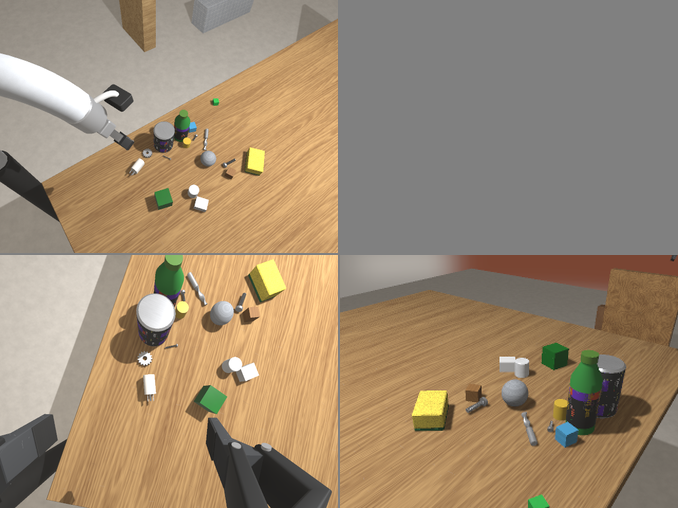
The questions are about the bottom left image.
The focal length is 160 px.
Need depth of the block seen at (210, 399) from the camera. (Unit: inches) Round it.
15 in or so.
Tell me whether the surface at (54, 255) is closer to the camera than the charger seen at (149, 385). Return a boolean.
False
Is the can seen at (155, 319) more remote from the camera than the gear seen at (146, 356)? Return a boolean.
False
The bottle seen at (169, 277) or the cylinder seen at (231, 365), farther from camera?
I think the cylinder.
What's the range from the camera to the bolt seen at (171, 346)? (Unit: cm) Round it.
Approximately 41 cm.
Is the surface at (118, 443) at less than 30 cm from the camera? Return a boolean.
False
